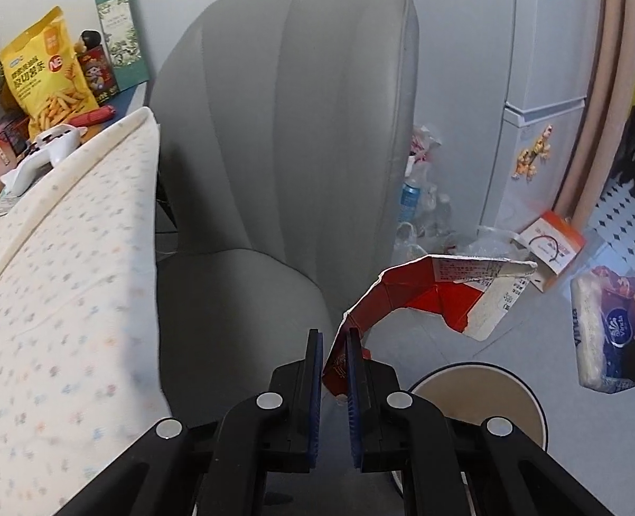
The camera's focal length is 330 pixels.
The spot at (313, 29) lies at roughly 12.6 in from the camera.
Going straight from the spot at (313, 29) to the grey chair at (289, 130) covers 5.5 in.
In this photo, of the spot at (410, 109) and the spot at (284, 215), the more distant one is the spot at (284, 215).
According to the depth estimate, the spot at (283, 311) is 20.2 in from the camera.
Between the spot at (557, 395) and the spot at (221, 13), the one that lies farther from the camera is the spot at (557, 395).
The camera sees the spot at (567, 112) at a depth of 26.8 in.
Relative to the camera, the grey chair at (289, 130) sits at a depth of 16.2 in.
